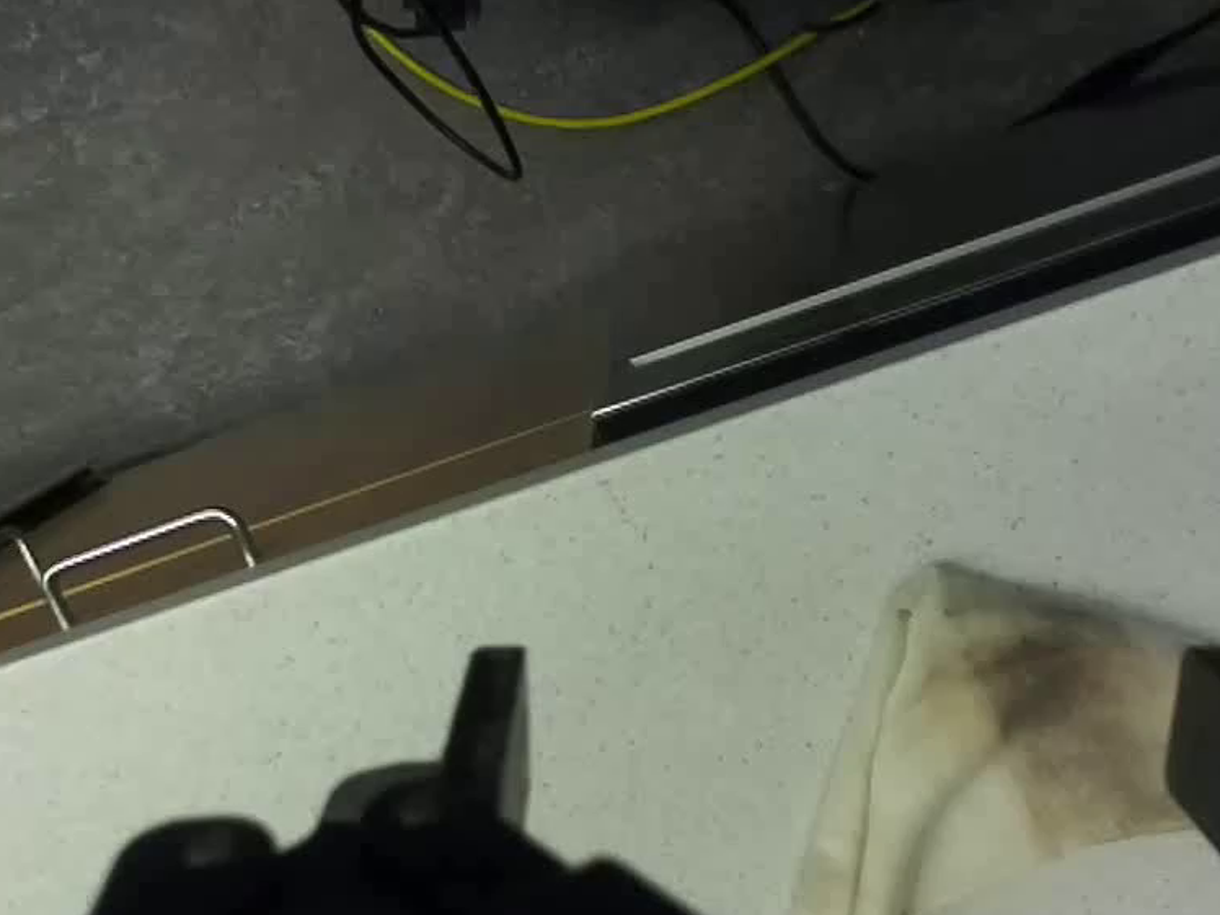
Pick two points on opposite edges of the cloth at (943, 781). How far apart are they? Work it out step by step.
True span: about 11.3 cm
Endpoints: (839, 751), (1127, 836)
Span in the image = sqrt((1127 - 839)^2 + (836 - 751)^2) = 300 px
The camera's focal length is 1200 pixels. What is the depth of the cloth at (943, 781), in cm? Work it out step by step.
Depth = focal length * true span / span in the image = 1200 * 11.3 / 300 = 45.2 cm
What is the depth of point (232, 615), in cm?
48.1
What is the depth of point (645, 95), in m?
1.289
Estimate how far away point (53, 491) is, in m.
1.199
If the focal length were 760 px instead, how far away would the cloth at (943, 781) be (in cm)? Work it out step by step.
Depth = focal length * true span / span in the image = 760 * 11.3 / 300 = 28.6 cm
